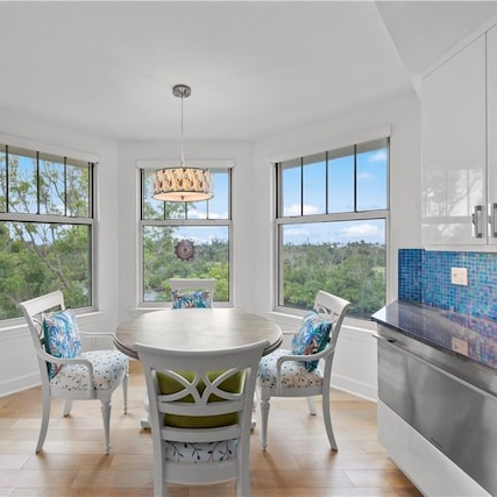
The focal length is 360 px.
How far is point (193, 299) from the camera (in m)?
3.41
